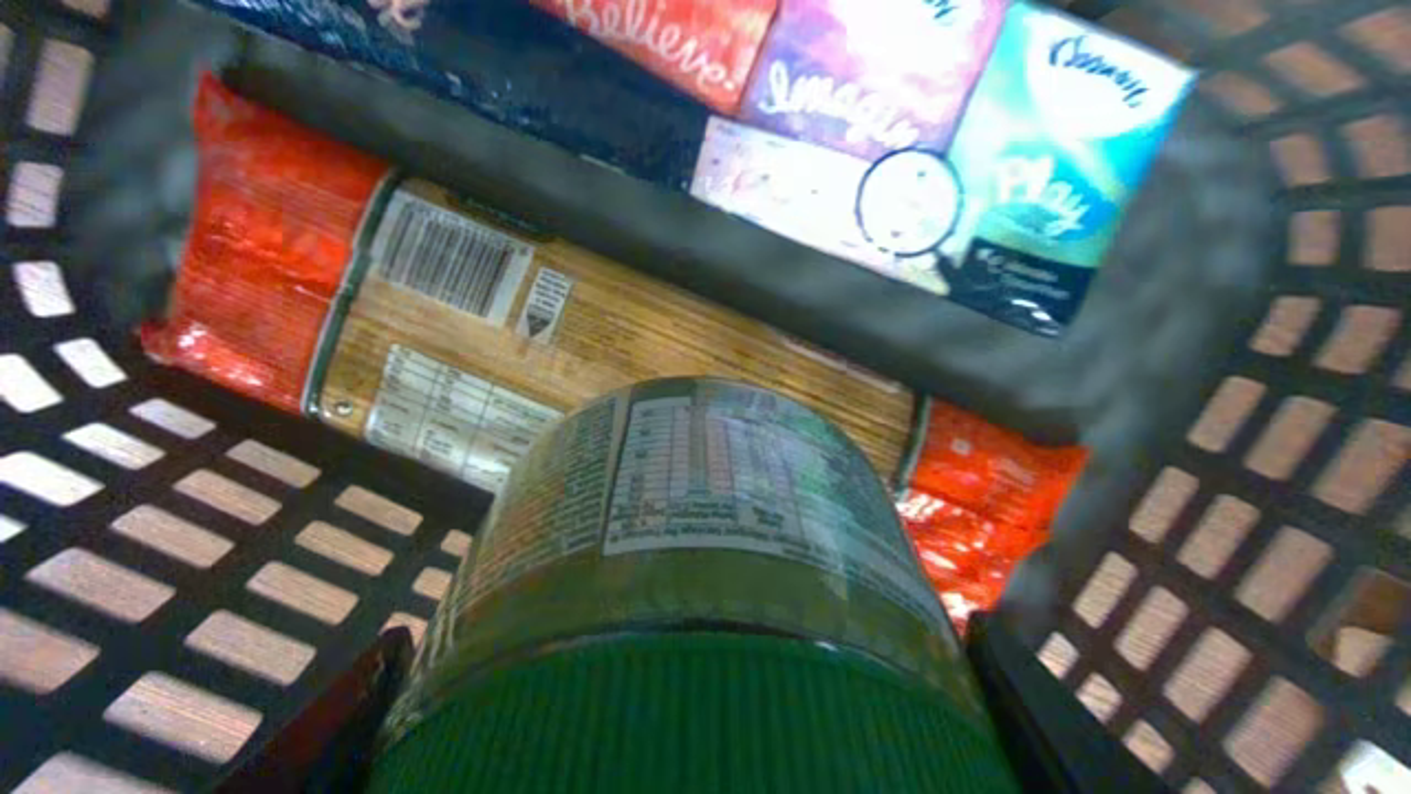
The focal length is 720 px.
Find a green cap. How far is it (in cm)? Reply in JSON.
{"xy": [649, 713], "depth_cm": 5.6}
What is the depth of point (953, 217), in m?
0.182
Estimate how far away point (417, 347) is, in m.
0.215
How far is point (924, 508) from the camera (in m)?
0.236
